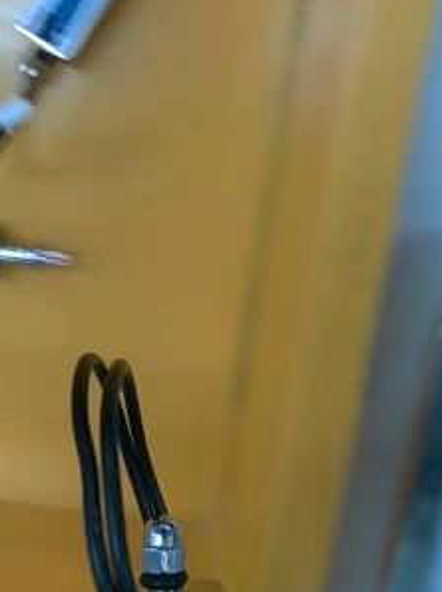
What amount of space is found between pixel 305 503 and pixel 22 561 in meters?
0.096

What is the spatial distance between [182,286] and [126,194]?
3.3cm

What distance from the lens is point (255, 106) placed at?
230 mm

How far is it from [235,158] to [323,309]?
73 mm

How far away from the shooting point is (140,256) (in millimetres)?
239

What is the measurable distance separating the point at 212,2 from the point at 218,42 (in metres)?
0.011

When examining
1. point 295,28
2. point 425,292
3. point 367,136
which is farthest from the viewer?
point 425,292

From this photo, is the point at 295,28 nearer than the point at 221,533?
Yes

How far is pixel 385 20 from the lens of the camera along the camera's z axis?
0.546 ft

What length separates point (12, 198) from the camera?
234mm

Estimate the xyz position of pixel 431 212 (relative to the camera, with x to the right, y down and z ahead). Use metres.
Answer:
(0.063, -0.025, 0.240)

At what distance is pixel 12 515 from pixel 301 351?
12.8 centimetres

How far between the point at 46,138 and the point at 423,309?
4.94 inches

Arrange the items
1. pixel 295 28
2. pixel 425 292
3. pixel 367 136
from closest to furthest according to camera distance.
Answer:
pixel 367 136 < pixel 295 28 < pixel 425 292

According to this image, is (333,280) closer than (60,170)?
Yes

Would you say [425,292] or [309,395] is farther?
[425,292]

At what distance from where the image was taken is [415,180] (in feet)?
0.778

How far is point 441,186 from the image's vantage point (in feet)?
0.781

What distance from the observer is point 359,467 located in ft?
0.845

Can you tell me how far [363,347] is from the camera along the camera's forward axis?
0.589ft

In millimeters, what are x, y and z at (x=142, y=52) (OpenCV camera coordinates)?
(-23, -69, 225)

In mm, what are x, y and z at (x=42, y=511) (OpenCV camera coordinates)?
(-59, 72, 256)

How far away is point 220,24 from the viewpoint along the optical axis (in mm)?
224
